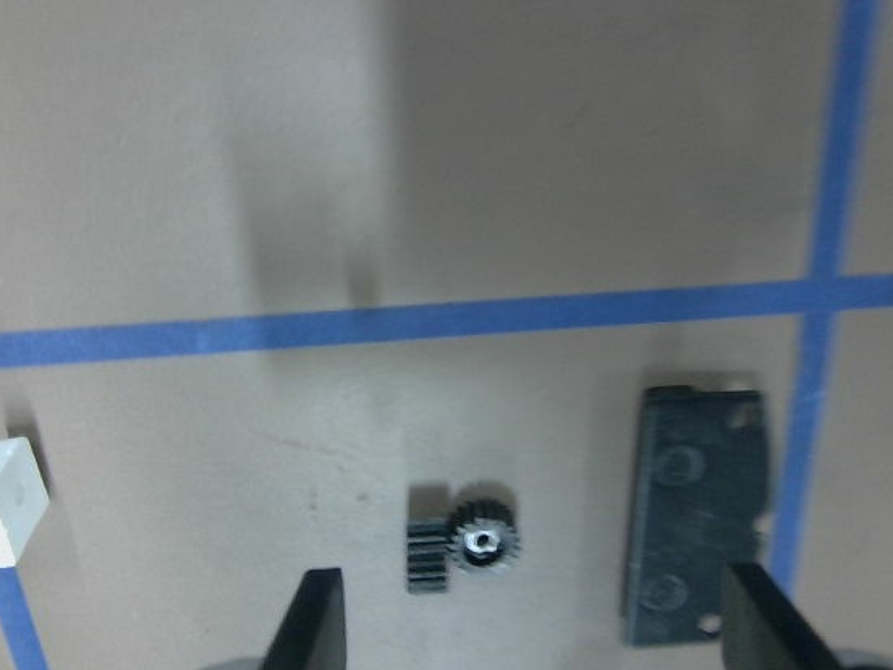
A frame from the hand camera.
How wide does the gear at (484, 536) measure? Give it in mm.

21 mm

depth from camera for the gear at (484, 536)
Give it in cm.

22.8 cm

